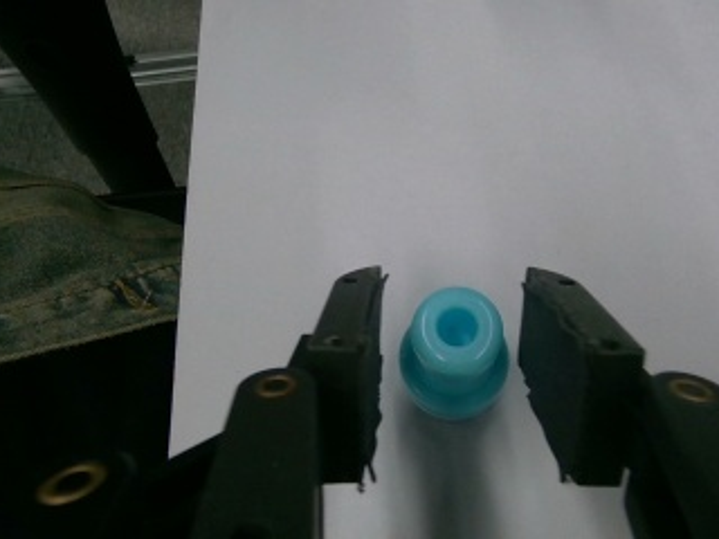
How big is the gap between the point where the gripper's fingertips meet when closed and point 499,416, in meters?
0.036

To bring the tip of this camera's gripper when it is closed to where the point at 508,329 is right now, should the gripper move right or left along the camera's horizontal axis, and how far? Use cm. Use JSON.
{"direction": "right", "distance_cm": 2.1}

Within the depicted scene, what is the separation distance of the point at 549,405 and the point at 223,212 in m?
0.115

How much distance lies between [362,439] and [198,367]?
0.078m

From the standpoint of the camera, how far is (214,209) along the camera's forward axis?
0.159m

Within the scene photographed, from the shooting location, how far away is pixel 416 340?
0.310 ft

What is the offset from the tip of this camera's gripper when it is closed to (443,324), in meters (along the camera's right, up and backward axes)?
(-0.002, -0.004, 0.015)

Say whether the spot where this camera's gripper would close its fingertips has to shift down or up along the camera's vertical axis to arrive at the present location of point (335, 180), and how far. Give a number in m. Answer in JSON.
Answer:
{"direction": "up", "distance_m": 0.035}

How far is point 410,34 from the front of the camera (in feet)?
0.584

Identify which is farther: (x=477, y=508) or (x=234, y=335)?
(x=234, y=335)

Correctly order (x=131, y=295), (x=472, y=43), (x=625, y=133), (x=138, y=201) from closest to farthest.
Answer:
(x=625, y=133) → (x=472, y=43) → (x=131, y=295) → (x=138, y=201)

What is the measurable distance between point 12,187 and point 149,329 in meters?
0.151

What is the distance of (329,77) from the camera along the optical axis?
0.175 meters

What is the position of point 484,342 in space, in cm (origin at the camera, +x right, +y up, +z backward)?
(2.4, -1.4, -9.1)

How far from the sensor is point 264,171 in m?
0.162

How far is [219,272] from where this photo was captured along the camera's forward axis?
5.89 inches

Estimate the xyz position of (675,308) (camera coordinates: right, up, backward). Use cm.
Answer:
(8.5, -1.1, -12.4)

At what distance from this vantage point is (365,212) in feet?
0.495

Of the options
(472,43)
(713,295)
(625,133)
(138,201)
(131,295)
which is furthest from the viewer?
(138,201)

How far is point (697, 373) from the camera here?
0.117 m

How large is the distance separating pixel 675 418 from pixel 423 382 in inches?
2.23

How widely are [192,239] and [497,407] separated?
0.338 ft

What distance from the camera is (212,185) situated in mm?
163

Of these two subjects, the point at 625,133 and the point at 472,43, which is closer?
the point at 625,133

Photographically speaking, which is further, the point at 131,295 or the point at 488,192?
the point at 131,295

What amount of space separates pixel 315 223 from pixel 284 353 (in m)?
0.041

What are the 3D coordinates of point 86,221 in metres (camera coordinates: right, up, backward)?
(-0.146, 0.026, -0.277)
